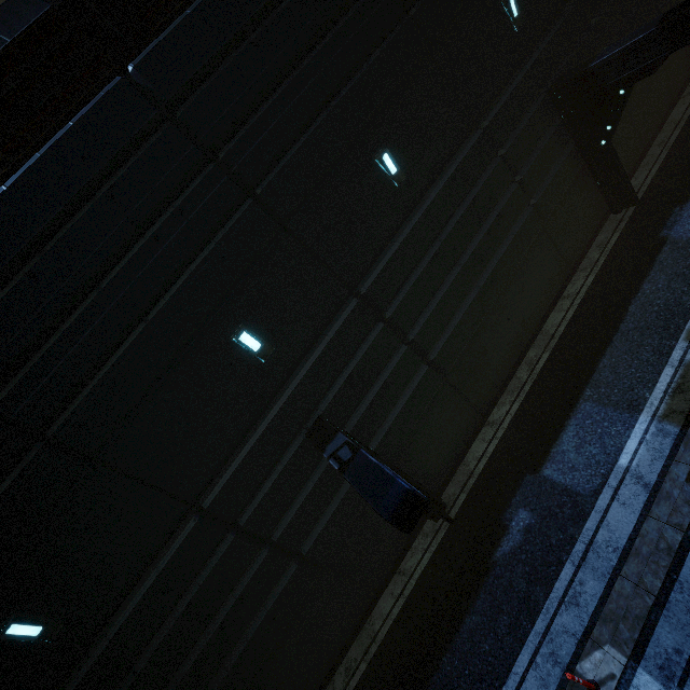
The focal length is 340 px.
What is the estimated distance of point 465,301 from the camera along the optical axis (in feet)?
32.7

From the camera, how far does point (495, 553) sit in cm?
826

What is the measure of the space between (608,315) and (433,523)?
782 cm

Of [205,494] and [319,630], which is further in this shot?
[319,630]

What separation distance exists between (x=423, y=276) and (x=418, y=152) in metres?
3.17

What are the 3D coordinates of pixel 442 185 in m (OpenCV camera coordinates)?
(2.56, -4.17, 9.05)

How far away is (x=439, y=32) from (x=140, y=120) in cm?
748

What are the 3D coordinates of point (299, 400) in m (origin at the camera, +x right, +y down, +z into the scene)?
(-1.06, 1.29, 7.99)

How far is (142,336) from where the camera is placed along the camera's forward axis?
21.4 feet

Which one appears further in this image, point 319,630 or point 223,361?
point 319,630

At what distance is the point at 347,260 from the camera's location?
8.37m

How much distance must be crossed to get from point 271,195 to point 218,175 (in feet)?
3.50

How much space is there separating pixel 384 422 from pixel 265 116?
757cm

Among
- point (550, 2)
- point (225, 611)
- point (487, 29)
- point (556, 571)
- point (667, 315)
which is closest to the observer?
point (556, 571)

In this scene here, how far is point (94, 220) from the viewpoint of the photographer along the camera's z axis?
6.04 m

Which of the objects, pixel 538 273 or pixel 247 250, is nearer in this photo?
pixel 247 250

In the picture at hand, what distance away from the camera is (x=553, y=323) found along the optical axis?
11.2 metres

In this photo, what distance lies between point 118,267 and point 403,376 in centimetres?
677

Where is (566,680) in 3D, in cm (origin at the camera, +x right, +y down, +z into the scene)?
(396, 601, 617)

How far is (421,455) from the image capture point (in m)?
9.98

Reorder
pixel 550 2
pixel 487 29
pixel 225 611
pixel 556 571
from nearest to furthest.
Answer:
pixel 556 571
pixel 225 611
pixel 487 29
pixel 550 2

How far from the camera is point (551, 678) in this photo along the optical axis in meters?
6.32

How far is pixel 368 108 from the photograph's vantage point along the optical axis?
7961 mm
